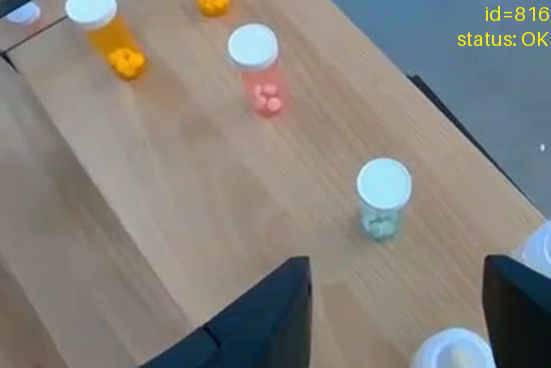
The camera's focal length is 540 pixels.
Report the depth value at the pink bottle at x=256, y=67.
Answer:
0.290 m
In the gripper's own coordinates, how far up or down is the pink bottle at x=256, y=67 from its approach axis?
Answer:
Up: 0.012 m
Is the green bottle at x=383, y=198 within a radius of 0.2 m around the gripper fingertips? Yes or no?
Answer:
Yes
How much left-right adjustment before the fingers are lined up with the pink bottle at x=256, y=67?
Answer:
Left: 0.064 m
